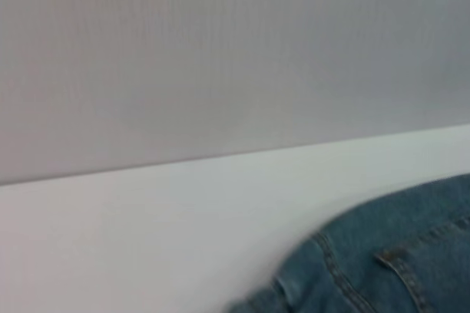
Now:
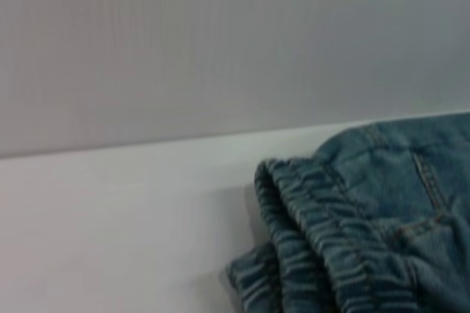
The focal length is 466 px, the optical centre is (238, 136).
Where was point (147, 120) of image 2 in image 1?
[171, 148]
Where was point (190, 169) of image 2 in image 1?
[203, 188]
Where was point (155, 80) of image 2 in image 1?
[175, 119]
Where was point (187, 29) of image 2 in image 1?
[198, 82]
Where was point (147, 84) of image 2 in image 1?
[169, 122]
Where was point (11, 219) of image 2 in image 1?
[70, 229]
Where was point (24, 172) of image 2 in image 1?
[78, 192]
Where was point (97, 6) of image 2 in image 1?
[129, 72]
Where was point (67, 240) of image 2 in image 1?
[111, 246]
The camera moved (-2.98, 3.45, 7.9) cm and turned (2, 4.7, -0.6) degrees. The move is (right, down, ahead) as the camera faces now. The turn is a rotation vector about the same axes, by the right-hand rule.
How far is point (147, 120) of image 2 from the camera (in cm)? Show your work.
In image 1: (171, 148)
Lens distortion: small
Corrected for the turn = (171, 148) rotated by (-2, -4.7, 0.6) degrees = (131, 164)
Shift in y = 164 − 120 = 44 px
Pixels from centre = 164 − 136 = 28 px
Depth = (focal length × move down − pixels from centre × move ahead) ÷ shift = (466 × 3.45 − 28 × 7.9) ÷ 44 = (1607.7 − 221.2) ÷ 44 = 1386.5 ÷ 44 = 31.5 cm
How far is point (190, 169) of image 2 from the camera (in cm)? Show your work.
In image 1: (203, 188)
Lens distortion: small
Corrected for the turn = (203, 188) rotated by (-2, -4.7, 0.6) degrees = (163, 205)
Shift in y = 205 − 169 = 36 px
Pixels from centre = 205 − 136 = 69 px
Depth = (focal length × move down − pixels from centre × move ahead) ÷ shift = (466 × 3.45 − 69 × 7.9) ÷ 36 = (1607.7 − 545.1) ÷ 36 = 1062.6 ÷ 36 = 29.5 cm
